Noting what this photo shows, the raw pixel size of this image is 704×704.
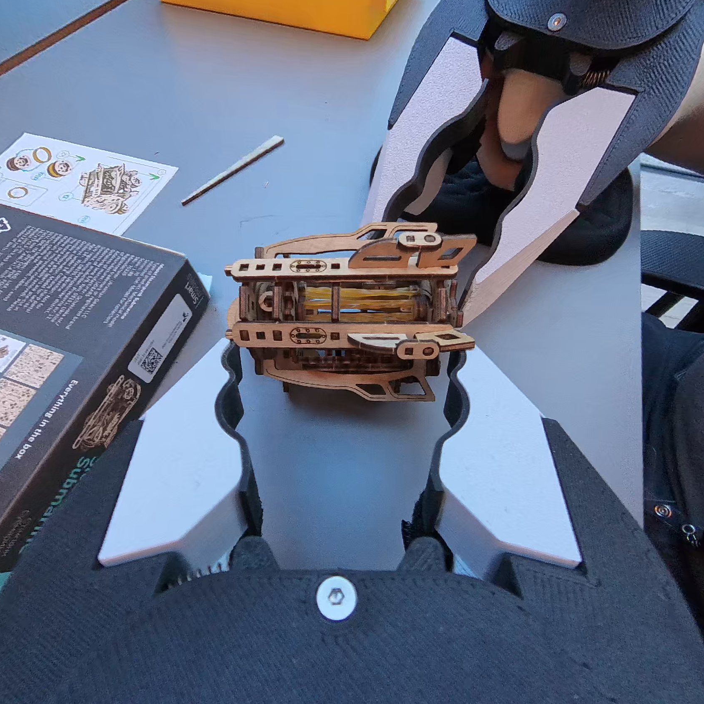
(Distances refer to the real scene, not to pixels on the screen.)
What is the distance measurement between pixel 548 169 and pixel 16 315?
0.236m

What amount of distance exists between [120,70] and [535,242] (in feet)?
1.415

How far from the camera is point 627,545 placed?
0.060 metres

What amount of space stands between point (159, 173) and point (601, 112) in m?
0.283

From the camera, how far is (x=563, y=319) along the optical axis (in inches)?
8.28

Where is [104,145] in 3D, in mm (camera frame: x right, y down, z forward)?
(-204, -168, 280)

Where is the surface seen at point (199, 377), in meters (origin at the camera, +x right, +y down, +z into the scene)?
(-0.047, 0.008, 0.103)

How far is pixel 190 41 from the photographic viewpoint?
371 mm

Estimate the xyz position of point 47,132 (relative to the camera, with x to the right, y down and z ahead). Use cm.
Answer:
(-25.7, -18.3, 28.7)

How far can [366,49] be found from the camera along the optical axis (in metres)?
0.371

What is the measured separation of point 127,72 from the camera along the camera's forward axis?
1.104ft

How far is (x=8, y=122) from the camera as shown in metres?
0.293

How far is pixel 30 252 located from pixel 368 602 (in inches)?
8.80

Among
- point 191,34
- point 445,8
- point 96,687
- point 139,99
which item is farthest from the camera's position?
point 191,34

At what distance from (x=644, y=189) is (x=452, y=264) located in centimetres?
189.6

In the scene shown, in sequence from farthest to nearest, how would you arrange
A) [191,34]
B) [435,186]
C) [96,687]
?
[191,34] → [435,186] → [96,687]

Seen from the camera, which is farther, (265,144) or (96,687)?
(265,144)

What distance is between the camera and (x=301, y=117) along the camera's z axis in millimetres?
308

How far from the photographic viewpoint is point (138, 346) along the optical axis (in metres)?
0.156

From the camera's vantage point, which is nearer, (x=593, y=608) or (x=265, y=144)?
(x=593, y=608)

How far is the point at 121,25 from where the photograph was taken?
0.384m

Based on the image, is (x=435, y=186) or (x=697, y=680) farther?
(x=435, y=186)

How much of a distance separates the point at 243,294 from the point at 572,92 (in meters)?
0.150
